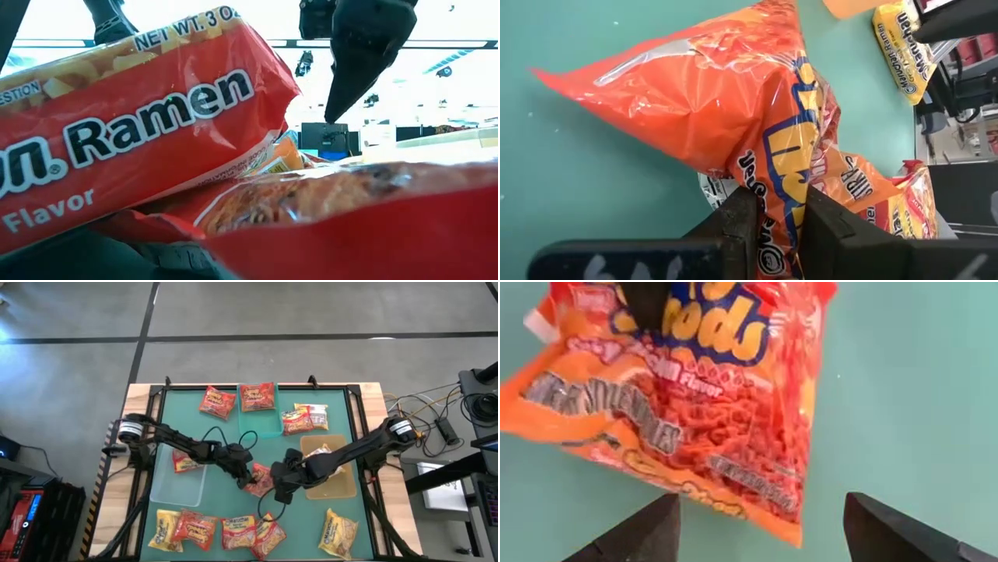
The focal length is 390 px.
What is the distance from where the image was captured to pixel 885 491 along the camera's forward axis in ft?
0.65

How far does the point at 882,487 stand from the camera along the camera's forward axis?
198 millimetres

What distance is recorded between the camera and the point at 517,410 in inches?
4.11

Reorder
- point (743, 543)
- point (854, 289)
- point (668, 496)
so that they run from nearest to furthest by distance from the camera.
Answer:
point (668, 496)
point (743, 543)
point (854, 289)

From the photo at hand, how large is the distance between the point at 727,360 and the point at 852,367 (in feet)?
0.35

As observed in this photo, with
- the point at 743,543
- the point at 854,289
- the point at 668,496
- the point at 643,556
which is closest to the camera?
the point at 643,556

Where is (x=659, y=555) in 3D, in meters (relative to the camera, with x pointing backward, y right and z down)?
(-0.079, -0.018, 0.028)

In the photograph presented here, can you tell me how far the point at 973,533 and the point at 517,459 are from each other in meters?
0.23

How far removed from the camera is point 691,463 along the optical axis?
11.8 centimetres

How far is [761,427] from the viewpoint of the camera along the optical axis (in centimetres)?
12.0

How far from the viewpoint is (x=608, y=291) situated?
122 millimetres

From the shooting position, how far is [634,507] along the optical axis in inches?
7.03

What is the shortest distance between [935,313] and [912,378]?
4.1 cm

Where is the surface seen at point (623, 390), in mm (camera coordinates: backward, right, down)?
(-114, -37, -9)

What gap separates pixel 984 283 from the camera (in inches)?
9.11

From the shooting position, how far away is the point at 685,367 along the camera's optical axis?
0.394 feet

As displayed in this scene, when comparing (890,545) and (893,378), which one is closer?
(890,545)

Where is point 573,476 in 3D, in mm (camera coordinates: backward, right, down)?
(-177, -81, 25)

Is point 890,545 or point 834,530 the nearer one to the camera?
point 890,545

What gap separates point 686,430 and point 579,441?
3.0 centimetres

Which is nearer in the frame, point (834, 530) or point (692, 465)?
point (692, 465)

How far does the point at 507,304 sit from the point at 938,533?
205 mm

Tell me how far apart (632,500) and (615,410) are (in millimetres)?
78
